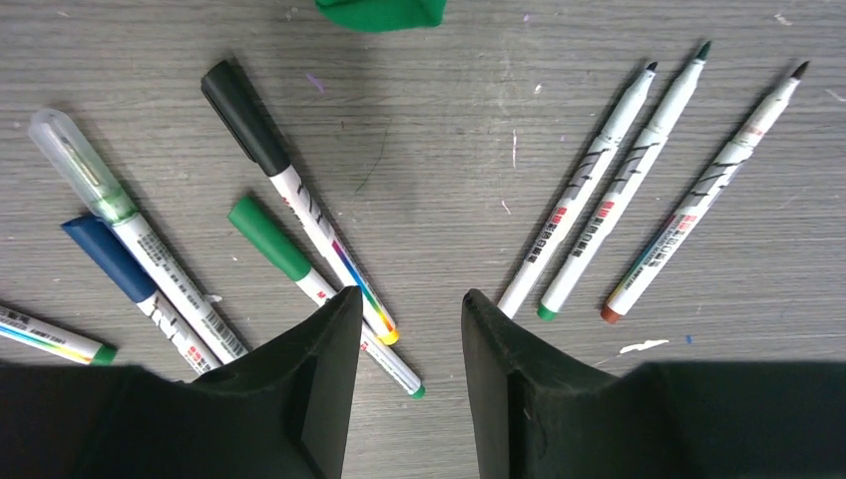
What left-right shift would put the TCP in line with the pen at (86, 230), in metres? Left 0.126 metres
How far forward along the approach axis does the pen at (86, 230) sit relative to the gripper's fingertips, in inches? 1.1 inches
